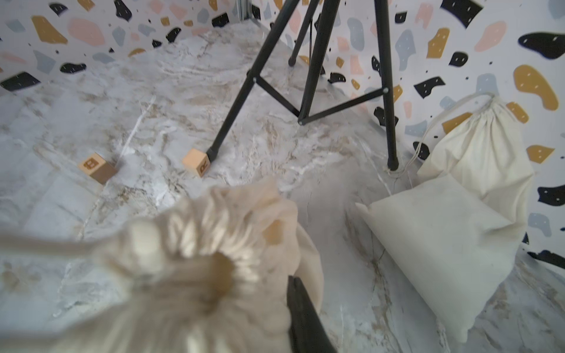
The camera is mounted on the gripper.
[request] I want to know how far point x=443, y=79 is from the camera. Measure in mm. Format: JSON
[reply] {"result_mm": 328}
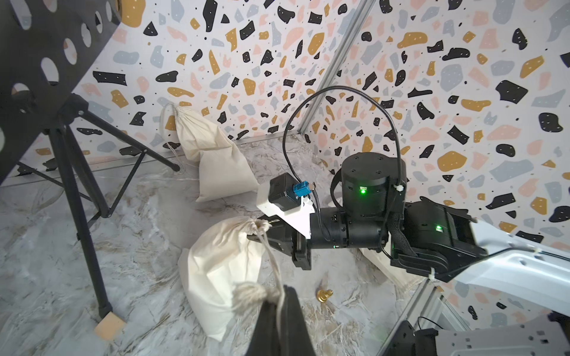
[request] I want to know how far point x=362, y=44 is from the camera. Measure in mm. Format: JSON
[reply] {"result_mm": 675}
